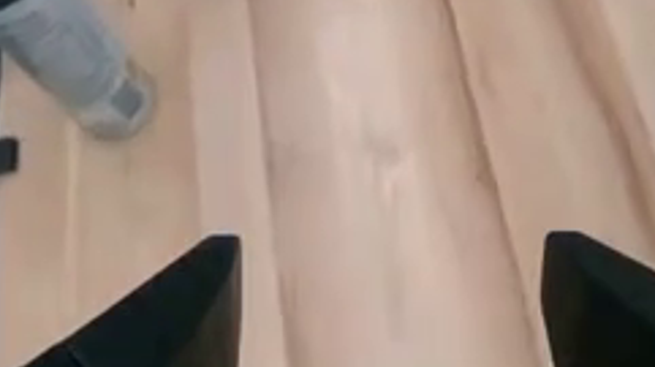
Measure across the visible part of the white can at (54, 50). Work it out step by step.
Actual span ≈ 5.3 cm
Opposite edges: (27, 73), (96, 16)
Span in pixels = √((96 - 27)² + (73 - 16)²) = 89 px
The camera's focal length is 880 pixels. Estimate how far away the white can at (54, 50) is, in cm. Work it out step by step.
Distance from the camera = focal length × actual span / span in pixels = 880 × 5.3 / 89 = 52.4 cm
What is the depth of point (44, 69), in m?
0.522
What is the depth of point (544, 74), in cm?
54.9
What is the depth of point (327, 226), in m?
0.536
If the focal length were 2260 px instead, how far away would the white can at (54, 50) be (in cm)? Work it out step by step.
Distance from the camera = focal length × actual span / span in pixels = 2260 × 5.3 / 89 = 134.6 cm
